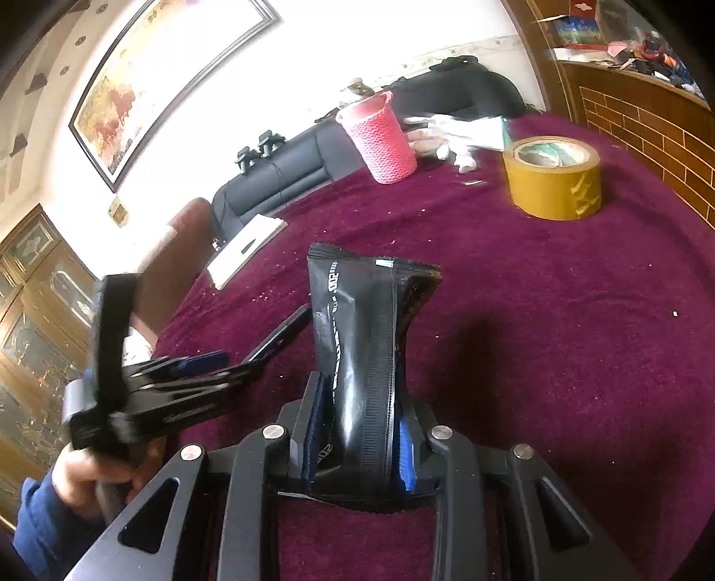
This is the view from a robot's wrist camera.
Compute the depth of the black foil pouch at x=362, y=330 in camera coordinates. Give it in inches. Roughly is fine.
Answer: roughly 4 inches
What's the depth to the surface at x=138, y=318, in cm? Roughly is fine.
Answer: roughly 108 centimetres
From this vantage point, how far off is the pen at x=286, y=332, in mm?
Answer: roughly 272 millimetres
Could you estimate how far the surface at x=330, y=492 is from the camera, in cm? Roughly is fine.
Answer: roughly 8 centimetres
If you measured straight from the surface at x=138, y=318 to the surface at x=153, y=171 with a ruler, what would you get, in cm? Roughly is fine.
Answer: roughly 123 centimetres
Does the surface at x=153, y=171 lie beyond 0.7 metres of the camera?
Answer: yes
